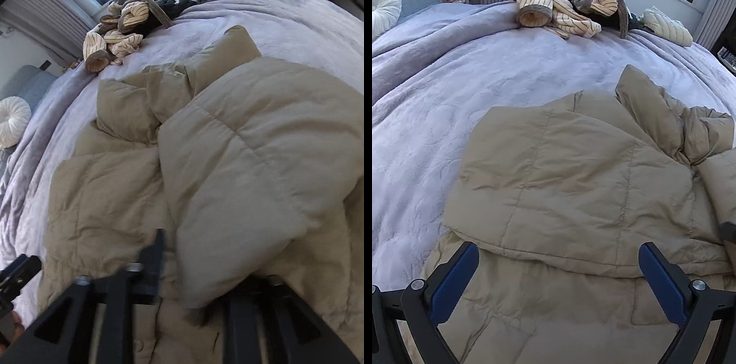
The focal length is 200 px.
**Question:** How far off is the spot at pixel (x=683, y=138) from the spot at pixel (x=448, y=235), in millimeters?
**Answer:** 323 mm

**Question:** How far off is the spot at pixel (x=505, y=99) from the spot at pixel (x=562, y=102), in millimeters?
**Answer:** 112 mm

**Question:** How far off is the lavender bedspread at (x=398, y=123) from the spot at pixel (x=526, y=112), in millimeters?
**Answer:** 263 mm

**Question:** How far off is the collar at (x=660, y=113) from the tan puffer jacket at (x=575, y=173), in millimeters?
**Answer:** 155 mm

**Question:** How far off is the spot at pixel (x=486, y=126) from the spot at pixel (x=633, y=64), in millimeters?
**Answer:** 417 mm

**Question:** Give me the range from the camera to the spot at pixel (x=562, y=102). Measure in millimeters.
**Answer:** 233 mm

